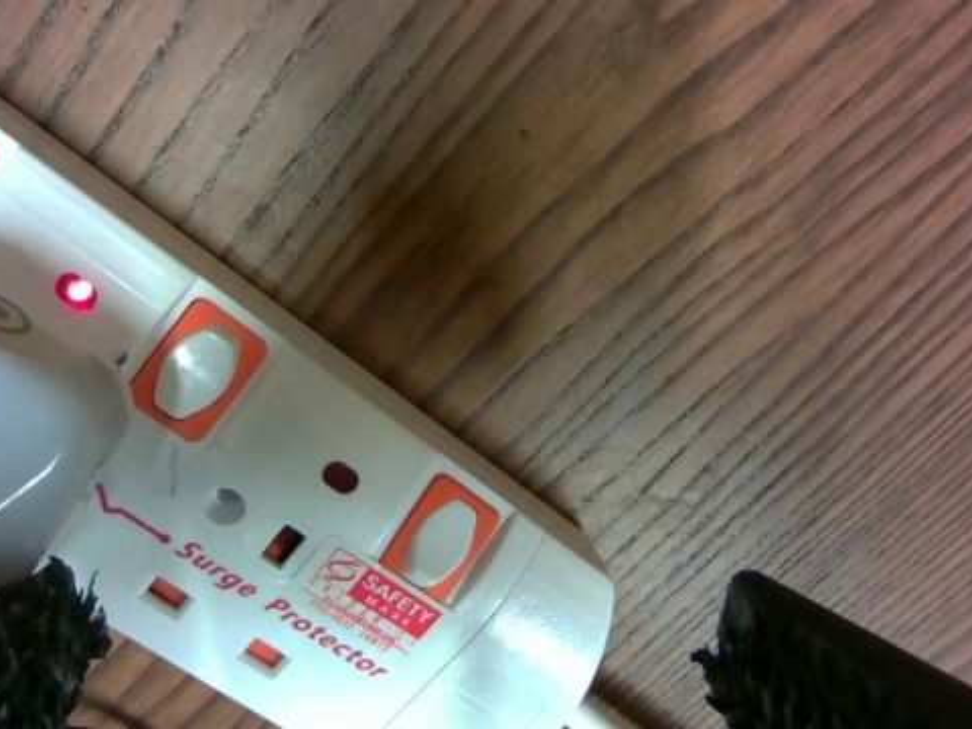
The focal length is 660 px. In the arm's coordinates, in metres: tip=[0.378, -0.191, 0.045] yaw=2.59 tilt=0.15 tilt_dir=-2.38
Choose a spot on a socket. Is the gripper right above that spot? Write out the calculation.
Socket: pixel (432, 487)
Spot straight below the gripper: (399, 509)
Error right in the image ≈ 0.006 m
Error up in the image ≈ 0.003 m
Image right, in the arm's axes = (cos(yaw), sin(yaw)) = (cos(2.59), sin(2.59)) = (-0.852, 0.524)
Image up, in the arm's axes = (-sin(yaw), cos(yaw)) = (-0.524, -0.852)
Move = error right · image right + error up · image up = 0.006 · (-0.852, 0.524) + 0.003 · (-0.524, -0.852) = (-0.007, 0.001) m
Goal = tip + move = (0.378, -0.191) + (-0.007, 0.001) = (0.371, -0.190) m
Distance to move = √((-0.007)² + 0.001²) = 0.007 m
Lined up (within 0.02 m)? 0.007 < 0.02, so yes
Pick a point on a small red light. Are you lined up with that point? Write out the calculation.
Small red light: pixel (79, 294)
Spot straight below the gripper: (399, 509)
Error right in the image ≈ -0.054 m
Error up in the image ≈ 0.040 m
Image right, in the arm's axes = (cos(yaw), sin(yaw)) = (cos(2.59), sin(2.59)) = (-0.852, 0.524)
Image up, in the arm's axes = (-sin(yaw), cos(yaw)) = (-0.524, -0.852)
Move = error right · image right + error up · image up = -0.054 · (-0.852, 0.524) + 0.040 · (-0.524, -0.852) = (0.025, -0.062) m
Goal = tip + move = (0.378, -0.191) + (0.025, -0.062) = (0.403, -0.253) m
Distance to move = √(0.025² + (-0.062)²) = 0.067 m
Lined up (within 0.02 m)? 0.067 ≥ 0.02, so no
